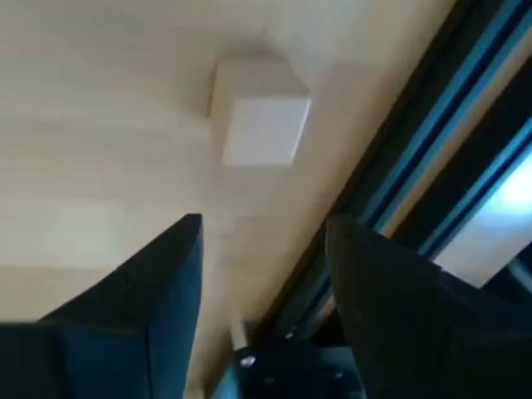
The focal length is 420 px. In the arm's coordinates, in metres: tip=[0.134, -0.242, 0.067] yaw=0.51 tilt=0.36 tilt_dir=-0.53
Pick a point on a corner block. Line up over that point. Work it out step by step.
Corner block: at (261, 112)
Spot straight below the gripper: (227, 127)
Error right in the image ~ 0.011 m
Error up in the image ~ 0.005 m
Image right, in the arm's axes = (cos(yaw), sin(yaw)) = (cos(0.51), sin(0.51)) = (0.873, 0.488)
Image up, in the arm's axes = (-sin(yaw), cos(yaw)) = (-0.488, 0.873)
Move = error right * image right + error up * image up = 0.011 * (0.873, 0.488) + 0.005 * (-0.488, 0.873) = (0.007, 0.010) m
New position = tip + move = (0.134, -0.242) + (0.007, 0.010) = (0.141, -0.232) m
Length of the move = sqrt(0.007**2 + 0.010**2) = 0.012 m
Lined up before moving (within 0.02 m)? 0.012 < 0.02, so yes
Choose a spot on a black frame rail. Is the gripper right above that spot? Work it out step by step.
Black frame rail: at (436, 137)
Spot straight below the gripper: (227, 127)
Error right in the image ~ 0.096 m
Error up in the image ~ -0.024 m
Image right, in the arm's axes = (cos(yaw), sin(yaw)) = (cos(0.51), sin(0.51)) = (0.873, 0.488)
Image up, in the arm's axes = (-sin(yaw), cos(yaw)) = (-0.488, 0.873)
Move = error right * image right + error up * image up = 0.096 * (0.873, 0.488) + (-0.024) * (-0.488, 0.873) = (0.096, 0.026) m
New position = tip + move = (0.134, -0.242) + (0.096, 0.026) = (0.230, -0.216) m
Length of the move = sqrt(0.096**2 + 0.026**2) = 0.099 m
Lined up (within 0.02 m)? 0.099 >= 0.02, so no
